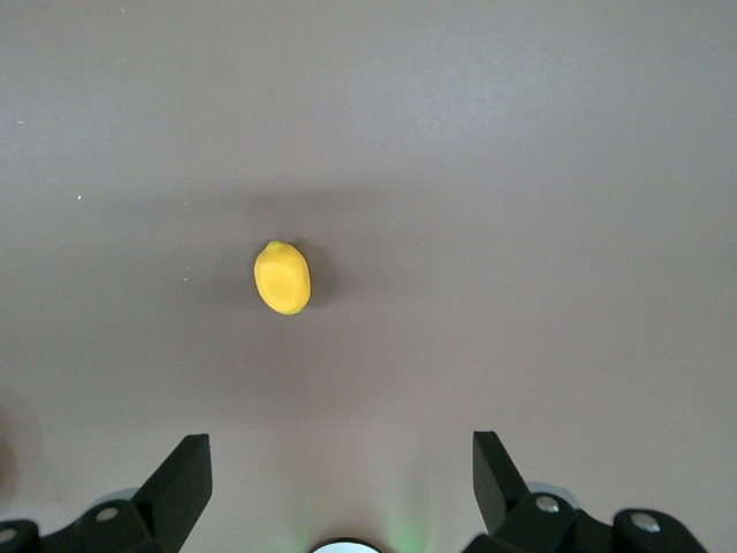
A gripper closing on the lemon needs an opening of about 7 cm.
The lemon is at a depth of 51 cm.
